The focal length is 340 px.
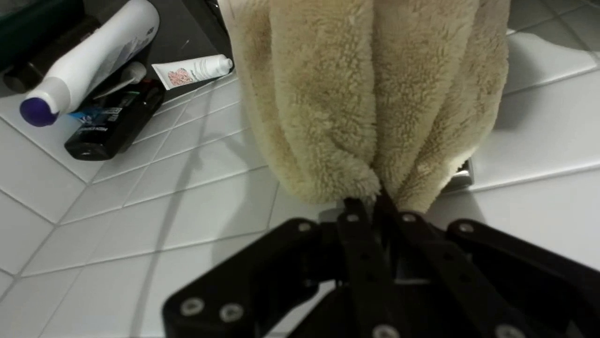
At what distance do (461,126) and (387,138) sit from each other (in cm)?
3.3

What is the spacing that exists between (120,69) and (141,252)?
1.080 feet

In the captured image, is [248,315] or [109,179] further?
[109,179]

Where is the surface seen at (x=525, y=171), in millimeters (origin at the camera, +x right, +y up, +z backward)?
(121, -1, -186)

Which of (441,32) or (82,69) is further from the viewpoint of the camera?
(82,69)

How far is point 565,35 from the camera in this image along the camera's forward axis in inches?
9.18

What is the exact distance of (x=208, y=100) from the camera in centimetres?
48.8

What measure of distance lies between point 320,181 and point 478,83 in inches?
3.21

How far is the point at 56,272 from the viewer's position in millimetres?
363

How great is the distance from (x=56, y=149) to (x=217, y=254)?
364 millimetres

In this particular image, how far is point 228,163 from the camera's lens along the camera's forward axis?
0.34m

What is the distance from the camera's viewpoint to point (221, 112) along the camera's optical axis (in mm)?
437

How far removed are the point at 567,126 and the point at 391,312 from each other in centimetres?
18.0

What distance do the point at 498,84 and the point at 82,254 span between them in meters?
0.40

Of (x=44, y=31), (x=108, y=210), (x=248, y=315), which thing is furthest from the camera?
(x=44, y=31)

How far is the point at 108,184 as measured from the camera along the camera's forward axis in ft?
1.51

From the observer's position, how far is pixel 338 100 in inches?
6.07

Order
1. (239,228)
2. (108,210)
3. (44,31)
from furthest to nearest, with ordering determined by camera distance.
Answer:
(44,31)
(108,210)
(239,228)

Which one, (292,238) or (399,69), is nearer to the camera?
(292,238)

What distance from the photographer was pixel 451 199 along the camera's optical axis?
195mm

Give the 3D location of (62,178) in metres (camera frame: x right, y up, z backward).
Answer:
(-0.328, -0.012, -0.474)

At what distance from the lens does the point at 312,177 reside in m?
0.16

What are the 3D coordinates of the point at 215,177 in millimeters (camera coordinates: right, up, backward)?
(-83, -8, -336)
